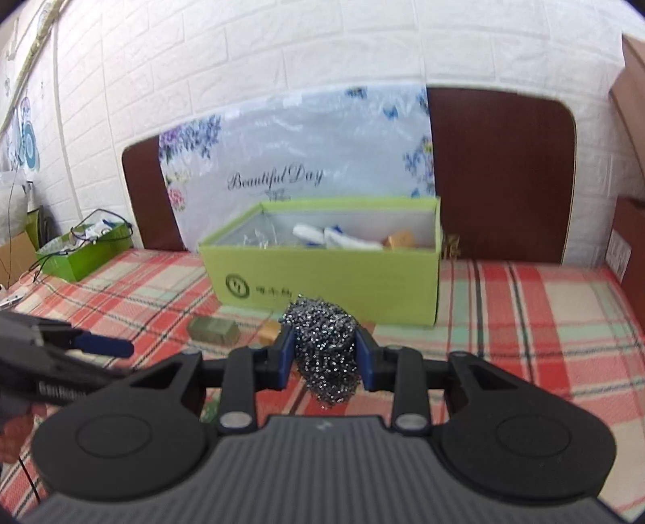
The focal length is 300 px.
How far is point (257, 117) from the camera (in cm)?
40.9
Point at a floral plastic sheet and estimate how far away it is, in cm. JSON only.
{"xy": [298, 161], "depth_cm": 42.2}
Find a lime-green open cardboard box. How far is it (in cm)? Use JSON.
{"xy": [327, 278], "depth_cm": 30.2}
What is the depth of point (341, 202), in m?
0.424
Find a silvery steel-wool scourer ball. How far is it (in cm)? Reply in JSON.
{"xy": [325, 355], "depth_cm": 13.1}
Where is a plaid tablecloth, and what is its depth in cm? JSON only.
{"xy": [544, 306], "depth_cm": 27.4}
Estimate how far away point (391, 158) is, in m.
0.377
